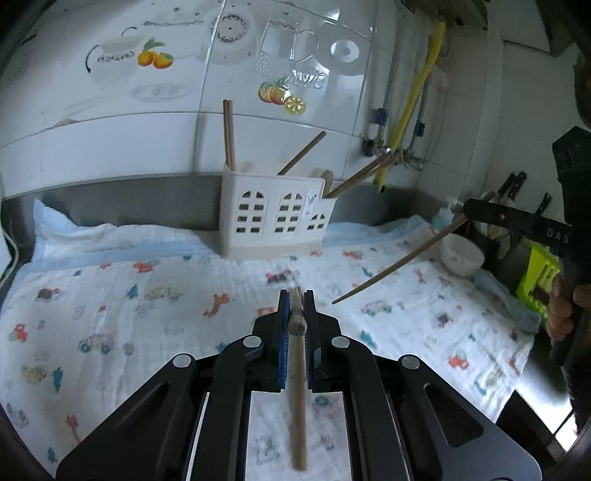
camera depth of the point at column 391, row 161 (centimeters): 33.2
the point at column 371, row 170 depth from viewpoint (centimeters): 35.1
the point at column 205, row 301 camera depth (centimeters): 26.5
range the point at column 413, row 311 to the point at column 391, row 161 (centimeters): 24.4
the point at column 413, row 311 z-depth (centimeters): 31.8
